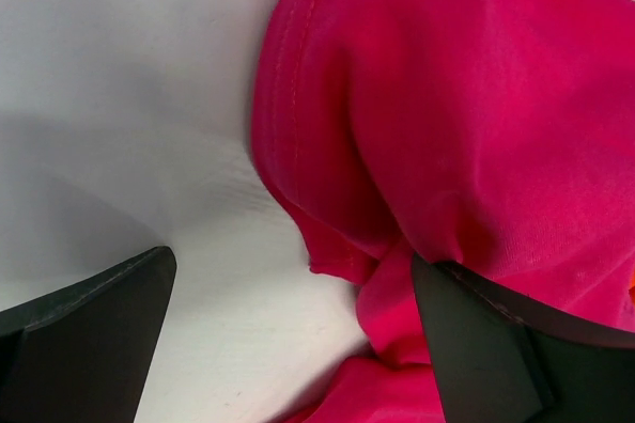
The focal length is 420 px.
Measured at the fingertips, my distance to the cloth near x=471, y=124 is 2.9 inches.
